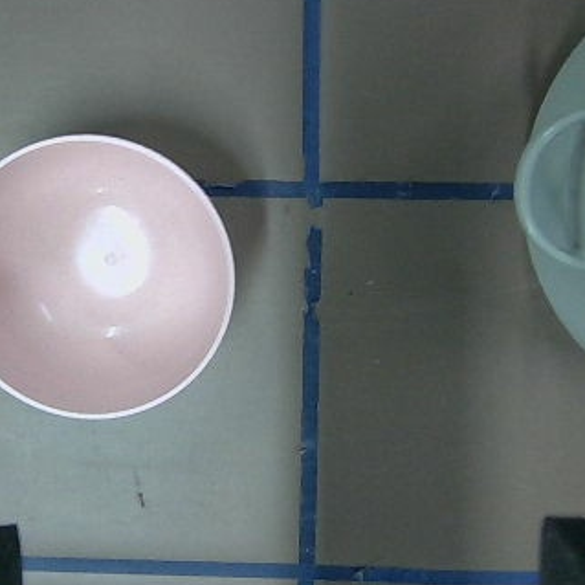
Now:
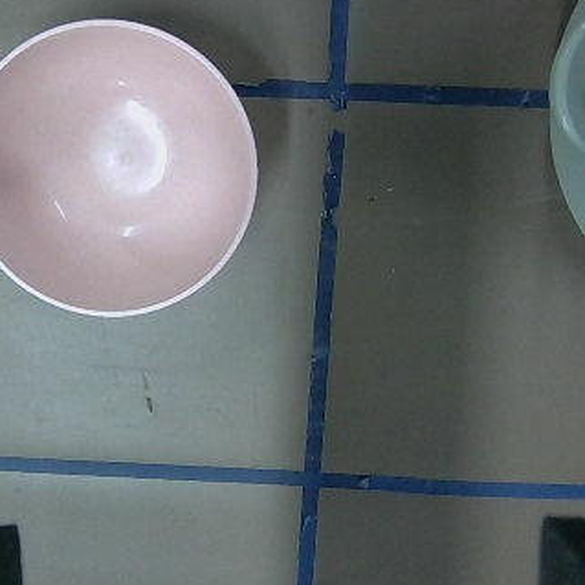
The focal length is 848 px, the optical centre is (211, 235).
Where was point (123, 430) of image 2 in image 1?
[115, 526]
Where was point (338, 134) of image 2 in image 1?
[315, 231]
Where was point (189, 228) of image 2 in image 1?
[173, 327]
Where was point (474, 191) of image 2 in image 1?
[452, 282]
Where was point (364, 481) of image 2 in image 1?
[359, 572]
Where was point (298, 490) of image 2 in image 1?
[293, 583]
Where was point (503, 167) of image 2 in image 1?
[480, 258]
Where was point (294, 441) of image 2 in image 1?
[287, 533]
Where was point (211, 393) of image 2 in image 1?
[201, 488]
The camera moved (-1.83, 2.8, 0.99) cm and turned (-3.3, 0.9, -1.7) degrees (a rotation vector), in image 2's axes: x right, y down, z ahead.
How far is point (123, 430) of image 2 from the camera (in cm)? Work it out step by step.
Same point in image 1: (115, 526)
Lens distortion: small
Corrected for the turn = (115, 526) rotated by (3.3, -0.9, 1.7) degrees = (96, 470)
Disparity in y = 470 - 430 = 40 px
Pixels from centre = 470 - 235 = 235 px
Depth = (focal length · move down - pixels from centre · move ahead) / disparity = (848 · 2.8 - 235 · 0.99) / 40 = (2374.4 - 232.65) / 40 = 2141.75 / 40 = 53.5 cm
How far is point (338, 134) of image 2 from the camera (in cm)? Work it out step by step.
Same point in image 1: (315, 231)
Lens distortion: small
Corrected for the turn = (315, 231) rotated by (3.3, -0.9, 1.7) degrees = (302, 185)
Disparity in y = 185 - 134 = 51 px
Pixels from centre = 185 - 235 = -50 px
Depth = (focal length · move down - pixels from centre · move ahead) / disparity = (848 · 2.8 - (-50) · 0.99) / 51 = (2374.4 - (-49.5)) / 51 = 2423.9 / 51 = 47.5 cm
